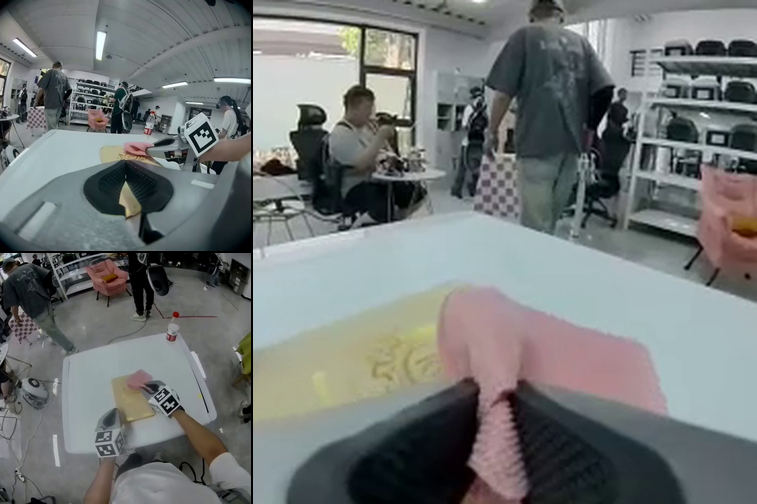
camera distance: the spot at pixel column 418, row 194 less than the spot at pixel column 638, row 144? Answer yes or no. yes
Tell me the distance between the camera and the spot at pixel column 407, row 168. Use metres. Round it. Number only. 2.0
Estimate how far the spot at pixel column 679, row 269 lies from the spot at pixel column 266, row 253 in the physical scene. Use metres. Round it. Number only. 2.8
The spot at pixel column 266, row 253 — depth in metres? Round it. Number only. 0.4
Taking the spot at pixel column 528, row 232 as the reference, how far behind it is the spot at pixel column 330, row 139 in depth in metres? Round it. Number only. 1.4
